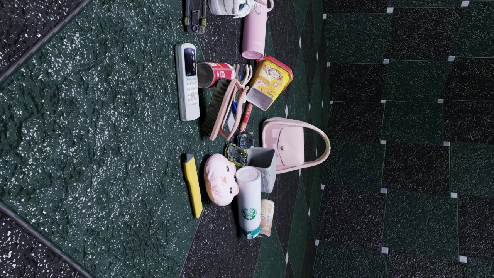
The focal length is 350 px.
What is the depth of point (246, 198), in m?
0.95
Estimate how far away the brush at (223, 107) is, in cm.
76.1
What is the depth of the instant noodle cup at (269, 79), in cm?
105.9
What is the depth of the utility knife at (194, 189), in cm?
73.2
